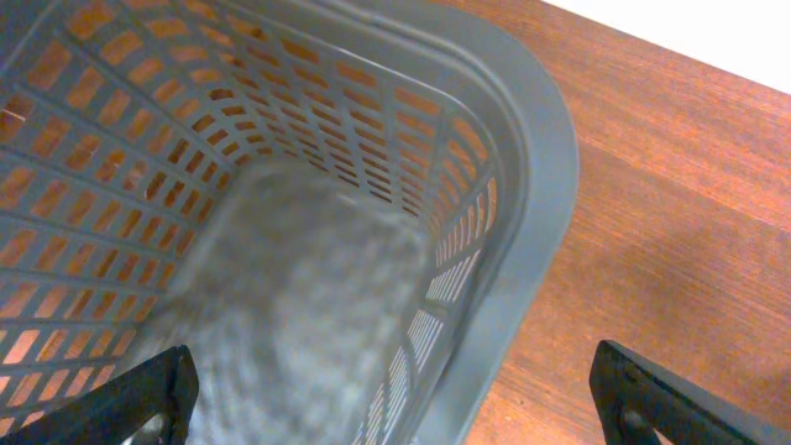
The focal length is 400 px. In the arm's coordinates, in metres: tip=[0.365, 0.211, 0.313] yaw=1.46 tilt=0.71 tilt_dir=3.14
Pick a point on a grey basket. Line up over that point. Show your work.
Grey basket: at (163, 90)
Spot straight below the gripper: (423, 335)
Gap right in the image: about -0.193 m
Gap up in the image: about 0.181 m
Image right, in the arm's axes = (cos(yaw), sin(yaw)) = (cos(1.46), sin(1.46)) = (0.111, 0.994)
Image up, in the arm's axes = (-sin(yaw), cos(yaw)) = (-0.994, 0.111)
Move = gap right * image right + gap up * image up = -0.193 * (0.111, 0.994) + 0.181 * (-0.994, 0.111) = (-0.201, -0.172) m
Target = tip + move = (0.365, 0.211) + (-0.201, -0.172) = (0.164, 0.039) m
Distance to move = sqrt((-0.201)^2 + (-0.172)^2) = 0.265 m
Lined up already (within 0.02 m)? 0.265 >= 0.02, so no
